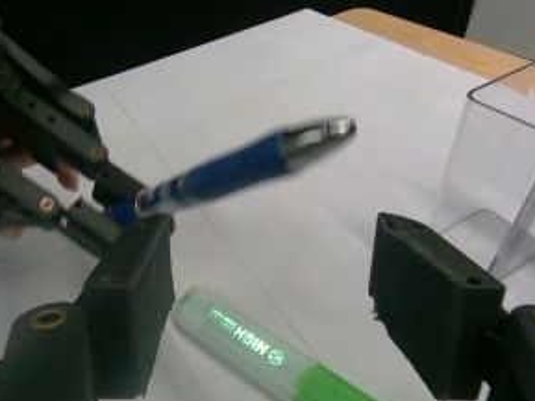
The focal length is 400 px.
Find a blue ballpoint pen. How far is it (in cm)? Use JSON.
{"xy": [287, 150], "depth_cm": 9.4}
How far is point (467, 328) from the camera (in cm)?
6.9
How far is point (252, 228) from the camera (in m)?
0.274
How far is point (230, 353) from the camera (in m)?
0.200
